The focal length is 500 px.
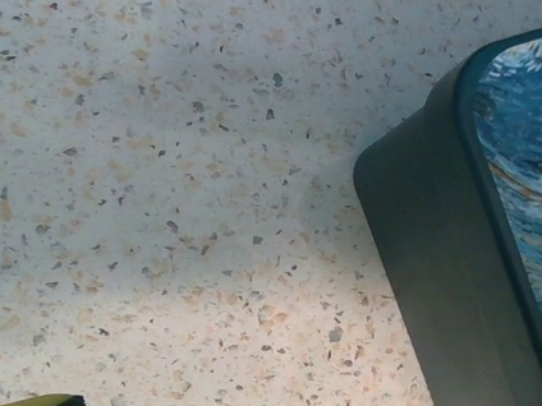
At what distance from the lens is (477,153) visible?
9.0 cm

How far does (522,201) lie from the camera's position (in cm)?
9.0

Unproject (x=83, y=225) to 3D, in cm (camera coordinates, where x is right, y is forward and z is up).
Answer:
(-5.4, 15.0, -0.7)

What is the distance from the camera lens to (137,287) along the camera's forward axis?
150 mm

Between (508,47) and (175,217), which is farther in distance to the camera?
(175,217)

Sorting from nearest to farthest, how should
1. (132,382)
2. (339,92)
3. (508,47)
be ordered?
1. (508,47)
2. (132,382)
3. (339,92)

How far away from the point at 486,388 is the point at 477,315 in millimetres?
21

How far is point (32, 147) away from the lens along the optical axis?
0.151m

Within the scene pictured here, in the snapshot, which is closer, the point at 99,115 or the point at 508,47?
the point at 508,47

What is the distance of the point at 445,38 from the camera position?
0.175 m

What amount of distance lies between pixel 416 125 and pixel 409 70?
0.067 metres

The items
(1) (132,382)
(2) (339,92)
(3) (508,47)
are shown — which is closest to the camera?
(3) (508,47)

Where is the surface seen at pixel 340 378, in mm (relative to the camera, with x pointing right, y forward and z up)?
(22, 153, -56)

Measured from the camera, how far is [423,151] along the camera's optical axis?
0.106 meters

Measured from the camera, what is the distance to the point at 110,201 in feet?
0.499

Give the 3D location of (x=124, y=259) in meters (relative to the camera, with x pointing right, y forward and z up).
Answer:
(-0.043, 0.150, -0.017)

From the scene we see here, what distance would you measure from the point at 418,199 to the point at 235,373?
0.077 metres

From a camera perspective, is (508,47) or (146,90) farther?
(146,90)

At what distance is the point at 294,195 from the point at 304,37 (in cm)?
5.3

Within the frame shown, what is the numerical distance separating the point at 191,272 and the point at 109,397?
0.042 metres

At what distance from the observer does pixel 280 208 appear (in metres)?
0.158

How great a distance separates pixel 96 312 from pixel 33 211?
34 mm

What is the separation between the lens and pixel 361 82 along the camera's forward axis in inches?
6.61
